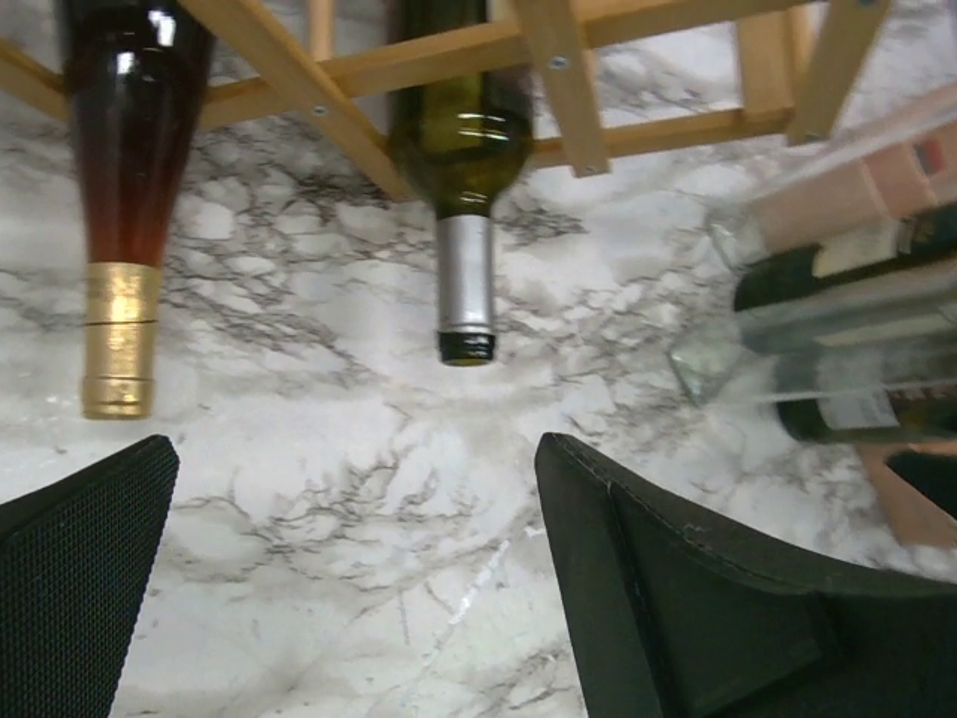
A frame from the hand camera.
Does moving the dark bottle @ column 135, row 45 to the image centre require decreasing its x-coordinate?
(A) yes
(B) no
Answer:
B
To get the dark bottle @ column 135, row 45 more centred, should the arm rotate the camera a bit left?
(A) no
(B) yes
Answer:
B
